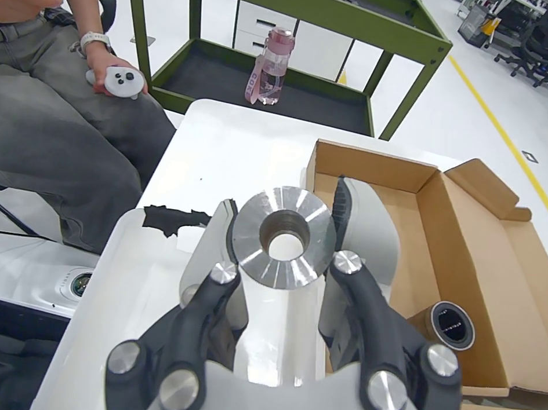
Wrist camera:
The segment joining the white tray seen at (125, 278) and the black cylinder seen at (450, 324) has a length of 37 cm.
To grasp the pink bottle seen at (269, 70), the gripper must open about 10 cm.
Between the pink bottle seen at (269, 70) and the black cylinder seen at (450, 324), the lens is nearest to the black cylinder.
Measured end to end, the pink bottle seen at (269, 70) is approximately 23 cm.
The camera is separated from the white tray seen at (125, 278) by 31 cm.
